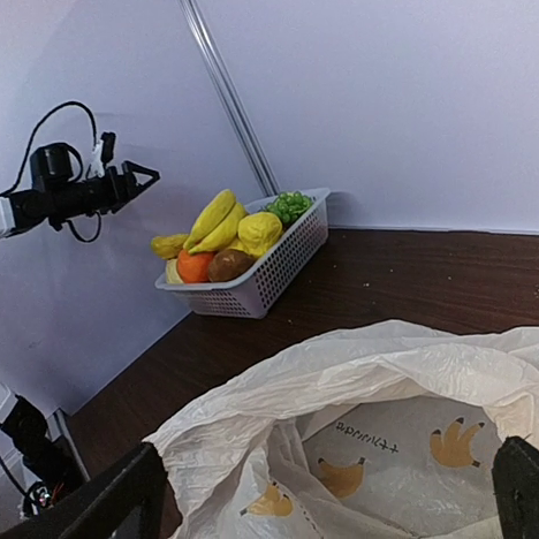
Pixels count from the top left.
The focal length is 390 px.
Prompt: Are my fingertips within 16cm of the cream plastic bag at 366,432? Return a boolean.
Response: False

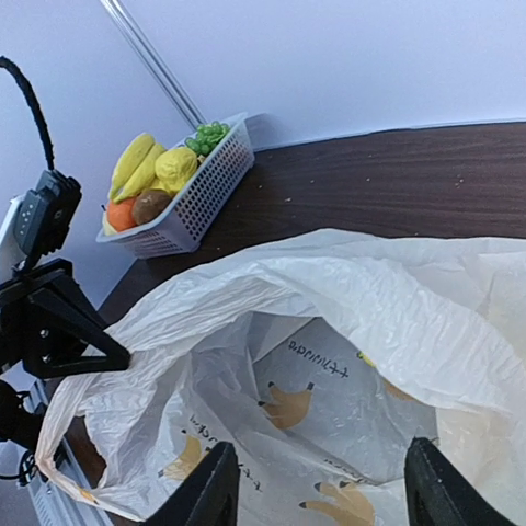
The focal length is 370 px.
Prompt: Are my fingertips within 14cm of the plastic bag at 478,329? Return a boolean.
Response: True

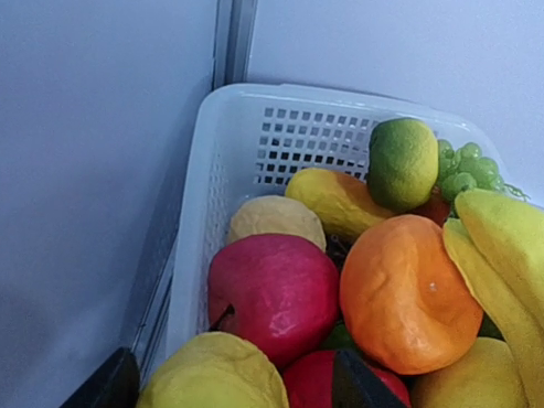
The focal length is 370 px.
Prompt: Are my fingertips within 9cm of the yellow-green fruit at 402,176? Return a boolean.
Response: False

